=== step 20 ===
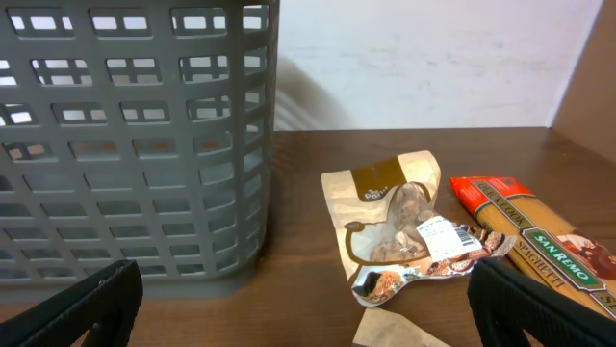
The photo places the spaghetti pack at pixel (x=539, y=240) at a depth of 312 mm.
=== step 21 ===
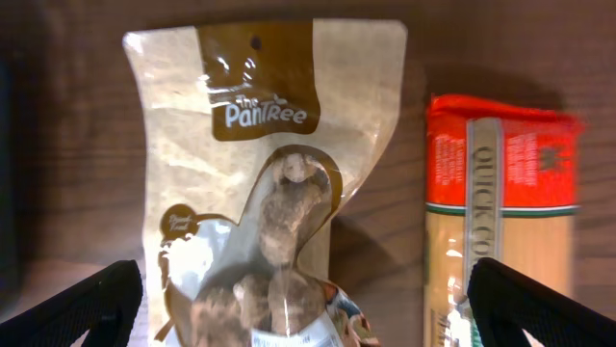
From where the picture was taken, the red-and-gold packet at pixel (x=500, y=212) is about 169 mm away.
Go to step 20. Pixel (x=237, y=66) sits 176 mm from the camera.
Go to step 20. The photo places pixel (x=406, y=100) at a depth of 605 mm.
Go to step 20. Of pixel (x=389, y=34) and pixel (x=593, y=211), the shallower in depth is pixel (x=593, y=211).
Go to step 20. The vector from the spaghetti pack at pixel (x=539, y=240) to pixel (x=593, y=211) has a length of 168 mm.
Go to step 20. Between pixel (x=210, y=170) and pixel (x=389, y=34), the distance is 457 mm.
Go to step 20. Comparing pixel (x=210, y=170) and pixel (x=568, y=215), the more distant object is pixel (x=568, y=215).
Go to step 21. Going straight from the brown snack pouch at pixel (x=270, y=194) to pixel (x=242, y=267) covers 49 mm.
